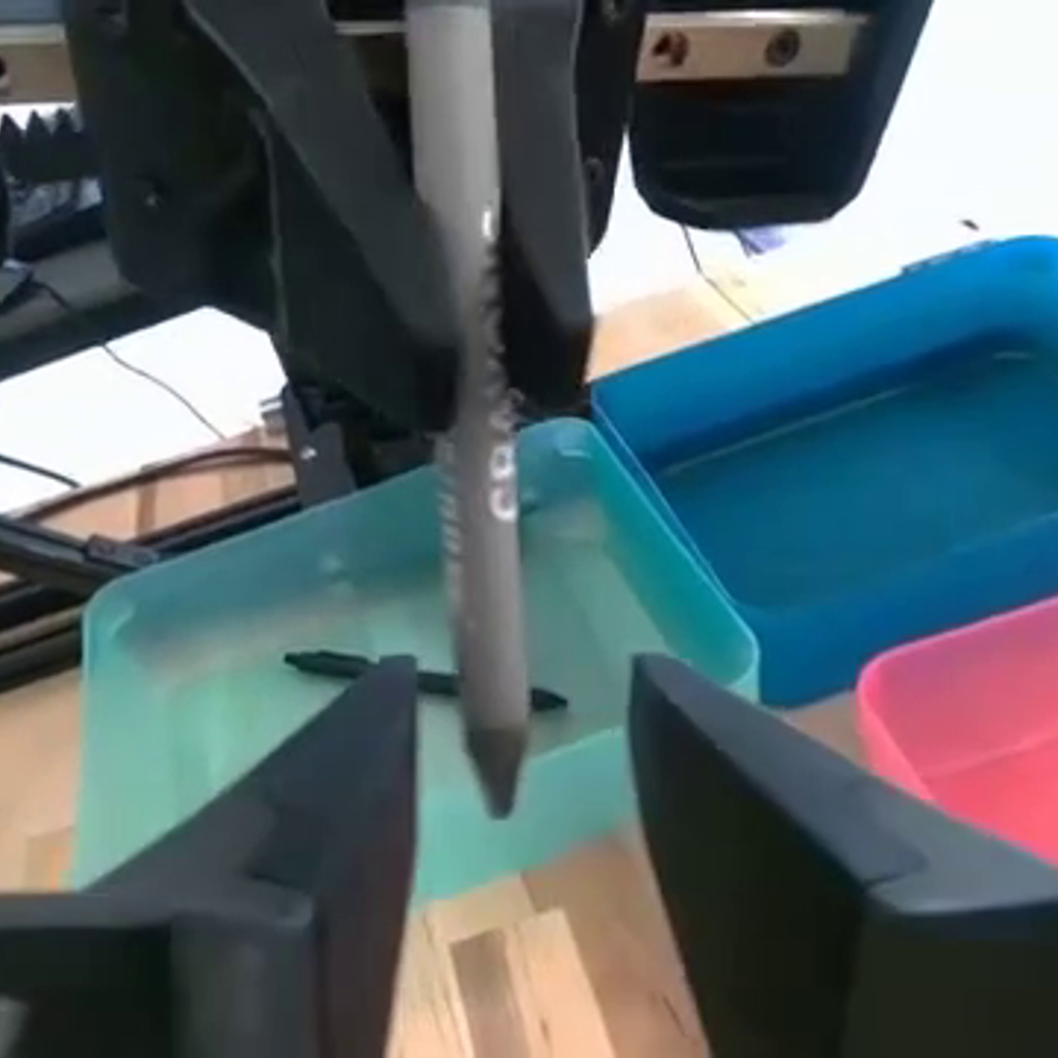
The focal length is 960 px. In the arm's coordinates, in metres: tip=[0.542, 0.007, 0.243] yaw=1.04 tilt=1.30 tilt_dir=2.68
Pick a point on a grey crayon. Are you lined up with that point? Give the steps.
Grey crayon: at (480, 442)
Spot straight below the gripper: (537, 693)
Error right in the picture ≈ 0.001 m
Error up in the picture ≈ 0.005 m
Picture right, in the arm's axes = (cos(yaw), sin(yaw)) = (cos(1.04), sin(1.04)) = (0.506, 0.862)
Picture up, in the arm's axes = (-sin(yaw), cos(yaw)) = (-0.862, 0.506)
Move = error right * picture right + error up * picture up = 0.001 * (0.506, 0.862) + 0.005 * (-0.862, 0.506) = (-0.004, 0.003) m
Goal = tip + move = (0.542, 0.007) + (-0.004, 0.003) = (0.538, 0.010) m
Distance to move = sqrt((-0.004)^2 + 0.003^2) = 0.005 m
Lined up (within 0.02 m)? 0.005 < 0.02, so yes
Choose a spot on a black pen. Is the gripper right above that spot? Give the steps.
Black pen: at (327, 662)
Spot straight below the gripper: (537, 693)
Error right in the picture ≈ -0.128 m
Error up in the picture ≈ 0.259 m
Picture right, in the arm's axes = (cos(yaw), sin(yaw)) = (cos(1.04), sin(1.04)) = (0.506, 0.862)
Picture up, in the arm's axes = (-sin(yaw), cos(yaw)) = (-0.862, 0.506)
Move = error right * picture right + error up * picture up = -0.128 * (0.506, 0.862) + 0.259 * (-0.862, 0.506) = (-0.288, 0.021) m
Goal = tip + move = (0.542, 0.007) + (-0.288, 0.021) = (0.254, 0.028) m
Distance to move = sqrt((-0.288)^2 + 0.021^2) = 0.289 m
Lined up (within 0.02 m)? 0.289 >= 0.02, so no
